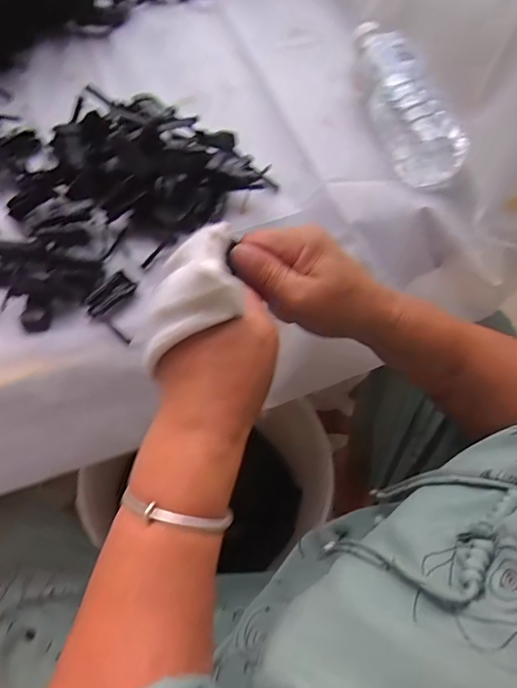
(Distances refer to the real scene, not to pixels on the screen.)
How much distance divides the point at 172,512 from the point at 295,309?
141 mm

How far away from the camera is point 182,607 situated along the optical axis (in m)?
0.210

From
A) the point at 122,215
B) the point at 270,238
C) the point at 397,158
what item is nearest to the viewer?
the point at 270,238

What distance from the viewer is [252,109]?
51.9 centimetres

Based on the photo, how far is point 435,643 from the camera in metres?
0.178

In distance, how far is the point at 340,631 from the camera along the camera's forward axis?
0.205 metres

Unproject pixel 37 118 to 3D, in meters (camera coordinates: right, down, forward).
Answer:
(-0.232, -0.238, 0.472)

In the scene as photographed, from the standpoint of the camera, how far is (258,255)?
11.39 inches

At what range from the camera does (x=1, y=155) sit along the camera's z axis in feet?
1.451

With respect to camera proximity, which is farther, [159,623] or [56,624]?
[56,624]

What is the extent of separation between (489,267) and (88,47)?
20.42 inches

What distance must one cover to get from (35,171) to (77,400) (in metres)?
0.243

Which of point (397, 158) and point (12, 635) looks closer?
point (12, 635)

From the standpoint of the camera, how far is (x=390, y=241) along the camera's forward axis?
40.4 cm

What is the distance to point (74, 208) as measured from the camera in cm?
39.5

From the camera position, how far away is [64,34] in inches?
21.32

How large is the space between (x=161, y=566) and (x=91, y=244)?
0.288m

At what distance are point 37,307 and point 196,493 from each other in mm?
233

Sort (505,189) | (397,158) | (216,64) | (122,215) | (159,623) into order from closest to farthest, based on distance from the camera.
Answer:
(159,623)
(505,189)
(122,215)
(397,158)
(216,64)

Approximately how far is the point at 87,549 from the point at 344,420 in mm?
512

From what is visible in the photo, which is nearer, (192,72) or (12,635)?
(12,635)

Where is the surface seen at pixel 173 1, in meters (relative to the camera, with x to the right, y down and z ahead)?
(-0.113, -0.454, 0.595)

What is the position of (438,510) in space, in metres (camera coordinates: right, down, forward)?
(0.102, 0.094, 0.254)
